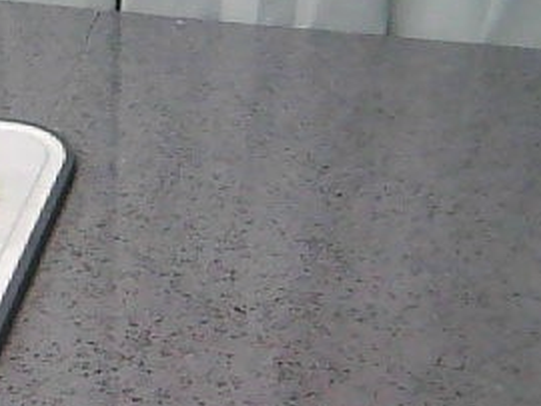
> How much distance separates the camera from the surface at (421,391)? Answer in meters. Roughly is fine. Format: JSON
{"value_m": 0.42}
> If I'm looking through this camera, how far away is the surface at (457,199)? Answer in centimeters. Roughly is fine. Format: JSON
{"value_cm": 56}
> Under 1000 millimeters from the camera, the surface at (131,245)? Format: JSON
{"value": true}
